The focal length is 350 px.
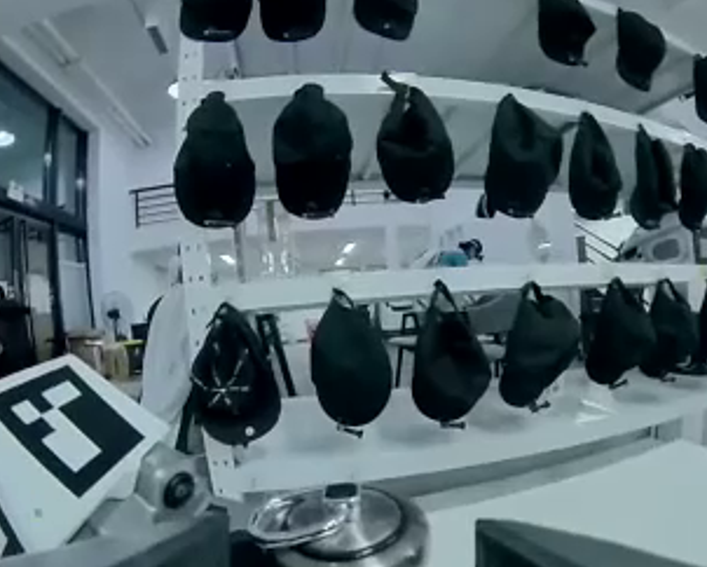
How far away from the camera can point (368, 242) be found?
546.8 centimetres

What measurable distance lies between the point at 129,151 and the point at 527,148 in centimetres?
738.6

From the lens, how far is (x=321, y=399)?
0.606 metres

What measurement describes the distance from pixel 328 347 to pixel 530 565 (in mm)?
526

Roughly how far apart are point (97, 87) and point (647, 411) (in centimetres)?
651.6

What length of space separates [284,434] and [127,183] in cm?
686.3

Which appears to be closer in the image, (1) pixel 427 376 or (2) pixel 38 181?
(1) pixel 427 376

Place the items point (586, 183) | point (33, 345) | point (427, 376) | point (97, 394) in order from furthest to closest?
1. point (33, 345)
2. point (586, 183)
3. point (427, 376)
4. point (97, 394)

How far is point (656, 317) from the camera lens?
2.371 ft

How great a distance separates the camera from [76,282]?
457.8cm

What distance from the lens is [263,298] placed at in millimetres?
637

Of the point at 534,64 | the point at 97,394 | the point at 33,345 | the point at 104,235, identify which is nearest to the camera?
the point at 97,394

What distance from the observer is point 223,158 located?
56.8 cm

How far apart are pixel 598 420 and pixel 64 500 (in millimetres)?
990

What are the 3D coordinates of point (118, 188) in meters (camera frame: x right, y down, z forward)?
(-4.069, -1.770, 5.566)

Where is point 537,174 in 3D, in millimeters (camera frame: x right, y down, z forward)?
(359, -223, 655)

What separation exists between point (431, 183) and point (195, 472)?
649 mm

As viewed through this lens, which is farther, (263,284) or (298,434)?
(298,434)

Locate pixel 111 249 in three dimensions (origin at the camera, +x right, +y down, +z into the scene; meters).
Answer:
(-3.946, -0.666, 5.209)

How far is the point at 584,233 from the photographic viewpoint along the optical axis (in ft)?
11.941

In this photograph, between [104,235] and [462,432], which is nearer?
[462,432]

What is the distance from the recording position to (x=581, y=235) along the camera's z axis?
361.5 cm

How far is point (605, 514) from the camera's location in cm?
24.7
